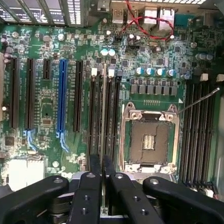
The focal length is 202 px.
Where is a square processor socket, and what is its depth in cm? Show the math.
Pixel: (148, 137)
Edge pixels: (147, 163), (150, 121)
Size in pixels = √((150 − 147)² + (163 − 121)²) = 42 px
Physical size ≈ 5.6 cm
Distance from the camera = focal length × physical size ÷ size in pixels = 202 × 5.6 ÷ 42 = 26.9 cm
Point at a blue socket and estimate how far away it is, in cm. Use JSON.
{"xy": [61, 96], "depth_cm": 24.9}
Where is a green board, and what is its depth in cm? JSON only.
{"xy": [44, 111], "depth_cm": 26.0}
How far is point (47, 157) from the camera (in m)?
0.263
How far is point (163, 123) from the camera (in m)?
0.262
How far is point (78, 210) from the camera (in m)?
0.077
